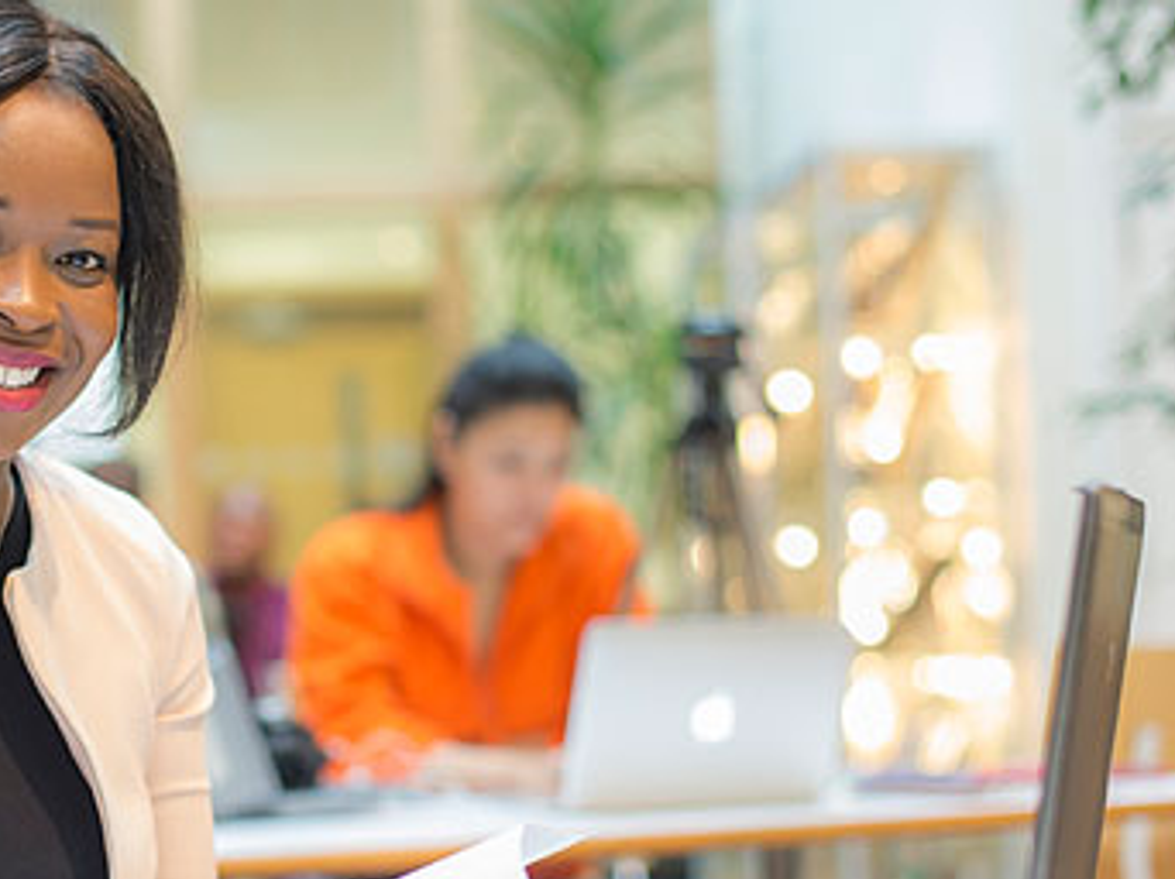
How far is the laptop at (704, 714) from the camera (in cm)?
274.0
